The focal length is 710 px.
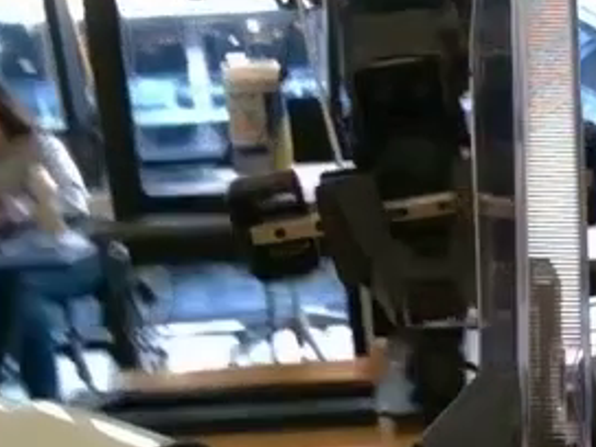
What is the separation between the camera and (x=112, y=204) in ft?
3.638

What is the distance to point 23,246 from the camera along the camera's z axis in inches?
82.01

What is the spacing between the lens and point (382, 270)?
32.9cm

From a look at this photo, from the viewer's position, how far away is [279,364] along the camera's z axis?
835mm

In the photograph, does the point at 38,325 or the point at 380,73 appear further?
the point at 38,325

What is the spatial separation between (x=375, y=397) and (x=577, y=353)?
24.17 inches

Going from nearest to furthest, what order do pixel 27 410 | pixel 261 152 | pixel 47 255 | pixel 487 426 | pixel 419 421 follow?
pixel 487 426 → pixel 27 410 → pixel 419 421 → pixel 261 152 → pixel 47 255

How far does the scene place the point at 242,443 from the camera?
678mm

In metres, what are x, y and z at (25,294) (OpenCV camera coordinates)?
(-0.934, 0.259, 2.771)

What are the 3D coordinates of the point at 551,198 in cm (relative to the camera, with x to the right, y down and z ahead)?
(3.7, -0.4, 10.0)

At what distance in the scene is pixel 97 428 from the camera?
1.229 ft

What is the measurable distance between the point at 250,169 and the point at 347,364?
0.660 meters

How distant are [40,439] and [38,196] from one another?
2.012 m

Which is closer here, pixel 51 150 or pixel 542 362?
pixel 542 362

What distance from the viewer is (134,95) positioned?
1114mm

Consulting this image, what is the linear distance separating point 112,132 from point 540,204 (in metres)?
1.044

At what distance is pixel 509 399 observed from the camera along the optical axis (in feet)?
0.278

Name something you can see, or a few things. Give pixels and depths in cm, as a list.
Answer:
- case (540, 266): 9.8 cm
